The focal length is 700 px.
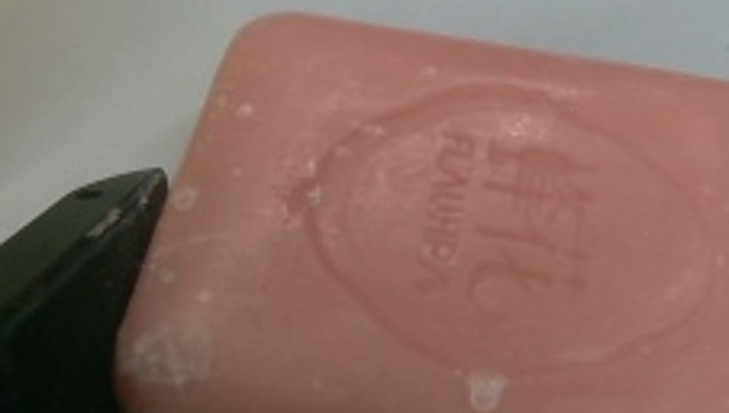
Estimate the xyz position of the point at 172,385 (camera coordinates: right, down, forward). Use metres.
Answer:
(-0.018, 0.017, 0.069)

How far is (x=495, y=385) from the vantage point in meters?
0.07

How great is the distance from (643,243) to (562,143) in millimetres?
13

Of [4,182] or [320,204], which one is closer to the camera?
[320,204]

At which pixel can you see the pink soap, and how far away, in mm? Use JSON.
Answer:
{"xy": [498, 269], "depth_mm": 69}

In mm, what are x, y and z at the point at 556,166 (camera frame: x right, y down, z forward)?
(20, -4, 73)

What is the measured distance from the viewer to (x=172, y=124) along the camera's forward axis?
0.11 meters

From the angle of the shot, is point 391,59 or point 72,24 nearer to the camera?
point 391,59

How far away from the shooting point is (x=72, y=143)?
0.11 m

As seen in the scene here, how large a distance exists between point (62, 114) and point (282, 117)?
2.16 inches

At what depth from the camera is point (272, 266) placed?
0.07 m

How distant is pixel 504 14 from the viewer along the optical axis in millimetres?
120

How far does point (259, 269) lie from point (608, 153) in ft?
0.12

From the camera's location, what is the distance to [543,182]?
0.07 metres

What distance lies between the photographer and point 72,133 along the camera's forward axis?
0.372 ft

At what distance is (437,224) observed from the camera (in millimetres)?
71
